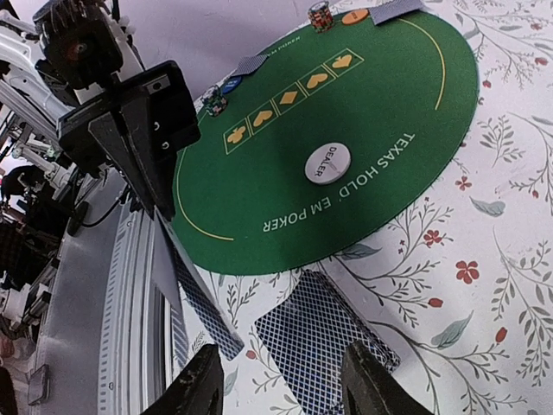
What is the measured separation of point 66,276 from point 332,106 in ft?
2.281

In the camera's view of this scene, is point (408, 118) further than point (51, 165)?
No

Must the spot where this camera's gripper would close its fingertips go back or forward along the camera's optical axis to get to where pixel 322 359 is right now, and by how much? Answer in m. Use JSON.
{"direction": "forward", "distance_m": 0.068}

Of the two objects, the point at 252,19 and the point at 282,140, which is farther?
the point at 252,19

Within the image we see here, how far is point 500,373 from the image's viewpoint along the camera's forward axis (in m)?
0.116

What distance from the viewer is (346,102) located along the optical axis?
310 mm

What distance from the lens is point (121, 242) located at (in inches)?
18.16

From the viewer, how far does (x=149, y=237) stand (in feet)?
1.348

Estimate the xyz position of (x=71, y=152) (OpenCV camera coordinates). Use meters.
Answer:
(-0.143, -0.037, 0.168)

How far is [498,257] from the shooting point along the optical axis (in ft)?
0.495

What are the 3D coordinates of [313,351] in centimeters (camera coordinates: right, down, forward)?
(2.2, 9.0, 16.7)

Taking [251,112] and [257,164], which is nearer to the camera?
[257,164]

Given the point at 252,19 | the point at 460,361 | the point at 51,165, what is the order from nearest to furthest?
the point at 460,361, the point at 252,19, the point at 51,165

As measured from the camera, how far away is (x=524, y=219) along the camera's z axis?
150 mm

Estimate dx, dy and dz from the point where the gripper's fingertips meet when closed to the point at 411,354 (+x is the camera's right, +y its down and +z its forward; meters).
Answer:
(0.082, 0.040, 0.062)

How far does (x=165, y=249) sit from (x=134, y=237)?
0.338m

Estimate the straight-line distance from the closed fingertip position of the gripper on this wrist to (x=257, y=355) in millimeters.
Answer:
141

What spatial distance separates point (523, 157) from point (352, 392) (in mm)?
207

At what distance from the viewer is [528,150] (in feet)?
0.545

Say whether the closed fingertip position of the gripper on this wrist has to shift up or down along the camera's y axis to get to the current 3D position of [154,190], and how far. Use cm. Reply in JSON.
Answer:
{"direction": "up", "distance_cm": 6.1}

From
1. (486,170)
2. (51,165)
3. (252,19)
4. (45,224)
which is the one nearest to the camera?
(486,170)

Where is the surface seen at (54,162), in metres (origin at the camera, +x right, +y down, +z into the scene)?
(-1.049, -0.205, 1.103)

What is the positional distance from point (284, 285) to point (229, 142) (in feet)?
0.802

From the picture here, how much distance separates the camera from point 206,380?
0.075m

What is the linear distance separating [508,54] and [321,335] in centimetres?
32.1

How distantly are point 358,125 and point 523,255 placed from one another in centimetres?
19.4

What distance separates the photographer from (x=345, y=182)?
25.4cm
